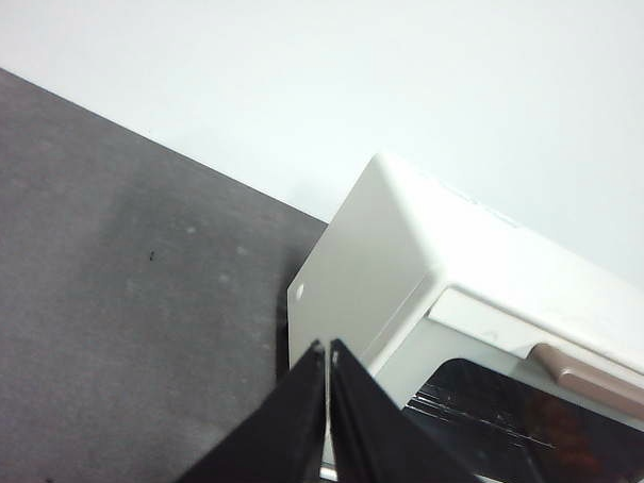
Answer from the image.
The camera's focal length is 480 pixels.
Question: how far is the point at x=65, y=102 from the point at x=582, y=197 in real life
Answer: approx. 81.6 cm

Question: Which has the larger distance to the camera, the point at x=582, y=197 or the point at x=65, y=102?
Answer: the point at x=582, y=197

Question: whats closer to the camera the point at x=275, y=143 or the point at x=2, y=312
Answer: the point at x=2, y=312

